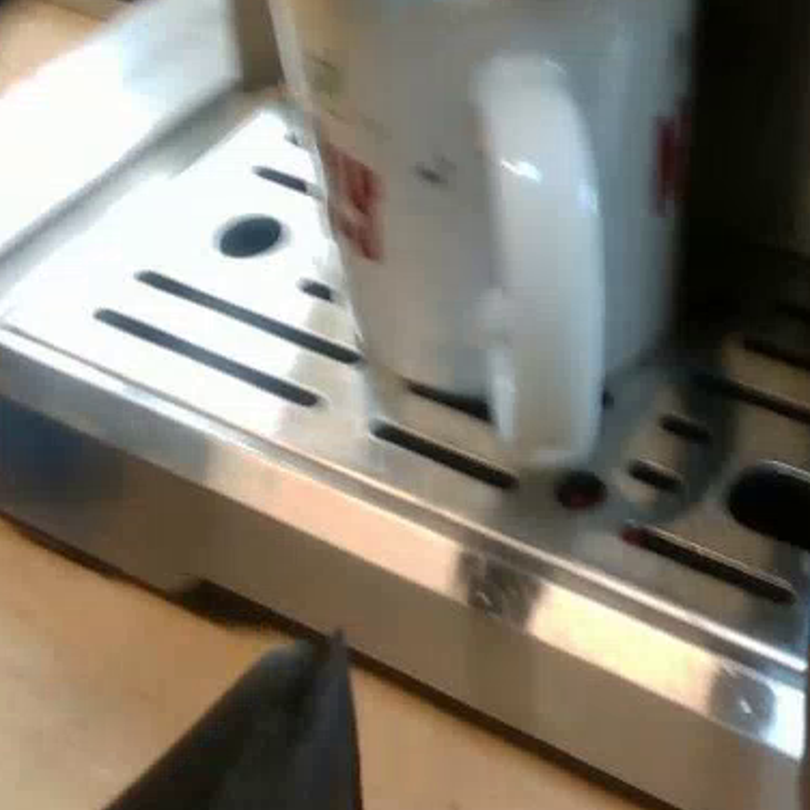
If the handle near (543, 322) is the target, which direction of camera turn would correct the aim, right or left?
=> right
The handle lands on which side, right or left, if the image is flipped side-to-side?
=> left
